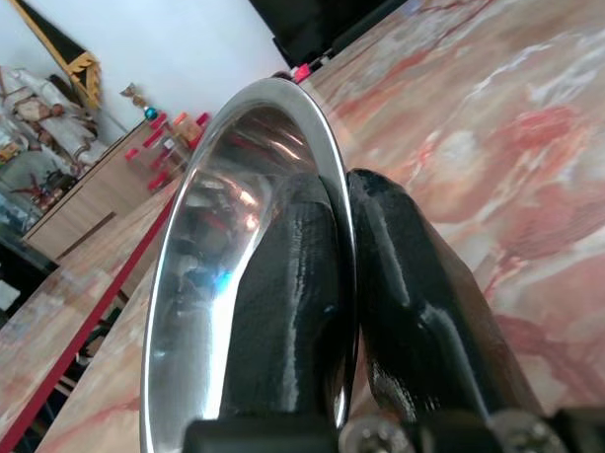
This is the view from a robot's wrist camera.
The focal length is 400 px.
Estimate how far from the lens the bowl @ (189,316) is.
Approximately 20.3 cm
